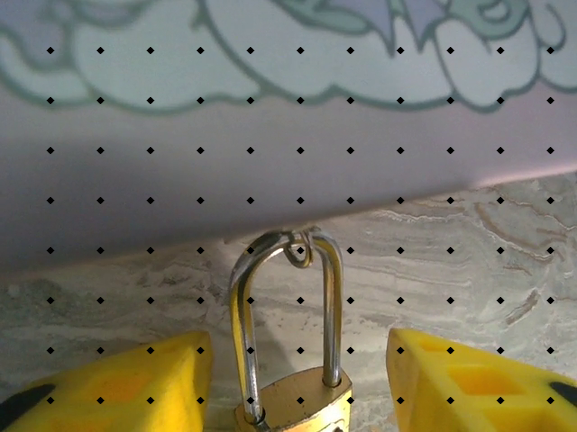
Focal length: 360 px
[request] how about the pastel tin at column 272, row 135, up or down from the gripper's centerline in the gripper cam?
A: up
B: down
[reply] A
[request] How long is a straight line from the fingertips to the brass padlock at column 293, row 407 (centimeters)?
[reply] 1.5 centimetres.
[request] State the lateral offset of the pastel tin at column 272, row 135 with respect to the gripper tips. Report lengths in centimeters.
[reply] Left 0.3 centimetres.
